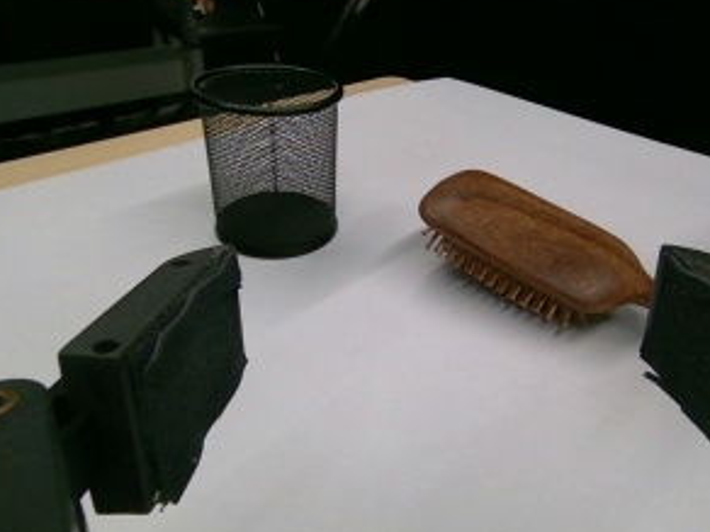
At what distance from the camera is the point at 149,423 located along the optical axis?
0.073 metres

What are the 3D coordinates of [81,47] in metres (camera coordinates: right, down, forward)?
(-0.884, -0.715, 1.829)

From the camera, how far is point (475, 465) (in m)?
0.223

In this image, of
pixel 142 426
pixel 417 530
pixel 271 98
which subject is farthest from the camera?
pixel 271 98

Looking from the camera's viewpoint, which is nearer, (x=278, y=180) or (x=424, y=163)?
(x=278, y=180)

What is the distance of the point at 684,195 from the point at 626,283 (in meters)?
0.242

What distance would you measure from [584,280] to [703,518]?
0.122 m

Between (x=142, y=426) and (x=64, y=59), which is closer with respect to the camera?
(x=142, y=426)

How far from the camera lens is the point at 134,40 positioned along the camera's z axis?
1.899 metres

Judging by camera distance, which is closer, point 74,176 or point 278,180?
point 278,180

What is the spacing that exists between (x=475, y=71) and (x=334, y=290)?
3.238 feet

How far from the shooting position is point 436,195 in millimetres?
318

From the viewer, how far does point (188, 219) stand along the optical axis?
385 millimetres

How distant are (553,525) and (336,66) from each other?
850 mm

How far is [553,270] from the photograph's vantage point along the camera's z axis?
278mm

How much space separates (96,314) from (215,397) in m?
0.236

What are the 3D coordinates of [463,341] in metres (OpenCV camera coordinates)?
(0.061, 0.042, 0.288)

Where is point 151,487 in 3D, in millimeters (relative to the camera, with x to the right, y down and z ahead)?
(-28, 31, 76)

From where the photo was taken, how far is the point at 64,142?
2.028 m

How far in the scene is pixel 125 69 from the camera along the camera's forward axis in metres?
1.717

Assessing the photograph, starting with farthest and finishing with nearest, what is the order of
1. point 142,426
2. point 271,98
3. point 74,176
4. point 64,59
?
1. point 64,59
2. point 74,176
3. point 271,98
4. point 142,426

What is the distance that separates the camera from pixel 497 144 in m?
0.525

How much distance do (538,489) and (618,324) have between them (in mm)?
134
